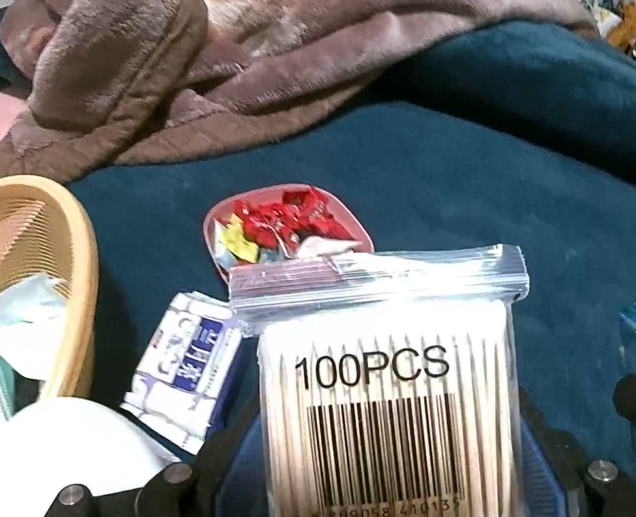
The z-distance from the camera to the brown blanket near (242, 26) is 50.6 cm.
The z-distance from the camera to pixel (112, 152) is 44.0 cm.
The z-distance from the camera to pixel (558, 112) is 52.7 cm.
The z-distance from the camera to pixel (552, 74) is 50.9 cm.
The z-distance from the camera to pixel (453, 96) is 57.1 cm.
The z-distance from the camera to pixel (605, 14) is 109.3 cm.
